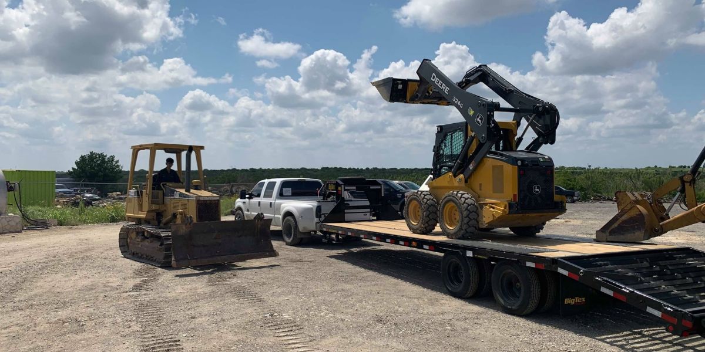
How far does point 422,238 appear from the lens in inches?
372

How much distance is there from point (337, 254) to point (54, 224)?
13338mm

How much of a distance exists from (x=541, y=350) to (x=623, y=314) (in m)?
2.21

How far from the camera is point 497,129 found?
9.21 meters

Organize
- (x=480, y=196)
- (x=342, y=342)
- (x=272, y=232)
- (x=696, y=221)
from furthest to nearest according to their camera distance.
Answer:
(x=272, y=232) → (x=480, y=196) → (x=696, y=221) → (x=342, y=342)

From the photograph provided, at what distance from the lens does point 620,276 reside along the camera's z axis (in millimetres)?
6340

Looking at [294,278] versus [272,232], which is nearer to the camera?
[294,278]

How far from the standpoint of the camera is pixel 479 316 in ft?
24.3

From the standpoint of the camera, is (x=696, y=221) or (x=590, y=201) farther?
(x=590, y=201)

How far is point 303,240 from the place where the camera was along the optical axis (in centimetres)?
1423

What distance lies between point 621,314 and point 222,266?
7236 mm

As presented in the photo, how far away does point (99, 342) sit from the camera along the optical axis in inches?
245

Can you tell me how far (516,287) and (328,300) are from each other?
2687 mm

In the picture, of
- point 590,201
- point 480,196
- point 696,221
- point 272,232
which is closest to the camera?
point 696,221

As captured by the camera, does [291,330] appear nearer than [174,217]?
Yes

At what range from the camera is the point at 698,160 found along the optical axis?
26.5 ft

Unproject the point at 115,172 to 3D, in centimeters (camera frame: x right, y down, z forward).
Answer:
(-2114, -29, 4947)

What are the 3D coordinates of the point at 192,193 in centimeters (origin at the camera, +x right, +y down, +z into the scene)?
(-336, 37, 1170)

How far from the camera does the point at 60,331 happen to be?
22.0 feet

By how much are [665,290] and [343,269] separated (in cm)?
605

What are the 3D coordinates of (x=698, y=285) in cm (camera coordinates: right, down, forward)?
(406, 128, 650)

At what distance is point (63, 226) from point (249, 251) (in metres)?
12.9

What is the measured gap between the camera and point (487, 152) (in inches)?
366
